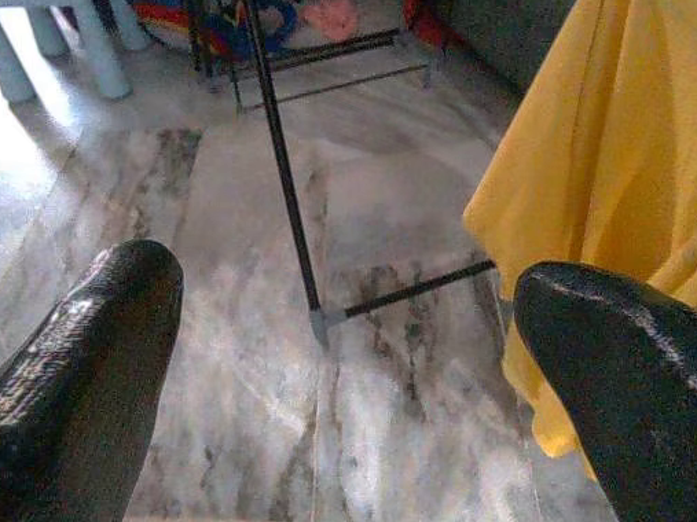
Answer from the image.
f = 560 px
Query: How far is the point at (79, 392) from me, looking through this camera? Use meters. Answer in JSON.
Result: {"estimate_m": 0.062}
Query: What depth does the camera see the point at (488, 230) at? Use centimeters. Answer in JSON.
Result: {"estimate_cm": 52.7}
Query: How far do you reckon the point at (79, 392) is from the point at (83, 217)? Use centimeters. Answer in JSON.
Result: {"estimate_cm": 115.8}
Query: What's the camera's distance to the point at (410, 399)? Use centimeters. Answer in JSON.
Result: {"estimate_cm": 86.7}
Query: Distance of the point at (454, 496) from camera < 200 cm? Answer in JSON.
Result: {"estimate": true}
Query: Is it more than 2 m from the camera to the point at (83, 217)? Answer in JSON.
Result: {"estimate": false}
